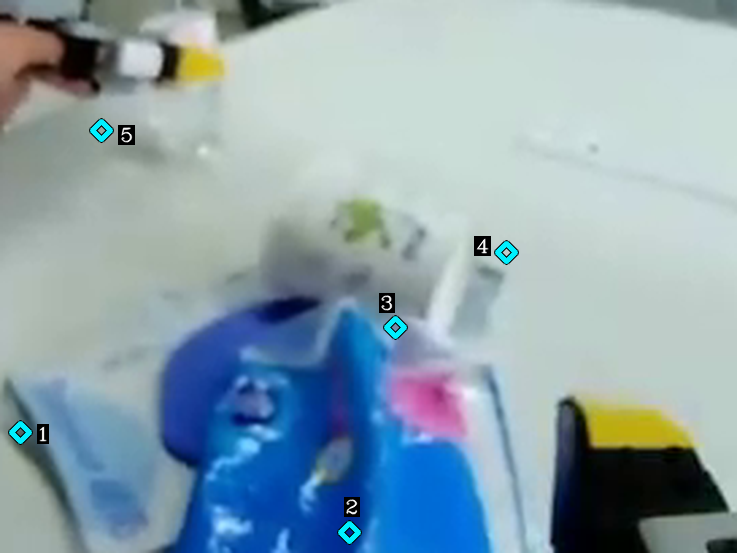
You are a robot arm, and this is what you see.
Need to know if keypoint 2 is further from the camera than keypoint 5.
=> no
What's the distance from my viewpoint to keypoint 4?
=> It's about 33.2 cm away.
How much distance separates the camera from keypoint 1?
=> Somewhere near 21.9 cm.
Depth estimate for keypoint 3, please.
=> About 20.5 cm.
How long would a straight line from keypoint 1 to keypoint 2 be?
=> Best guess: 16.4 cm.
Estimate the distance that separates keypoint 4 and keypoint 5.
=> Around 38.4 cm.
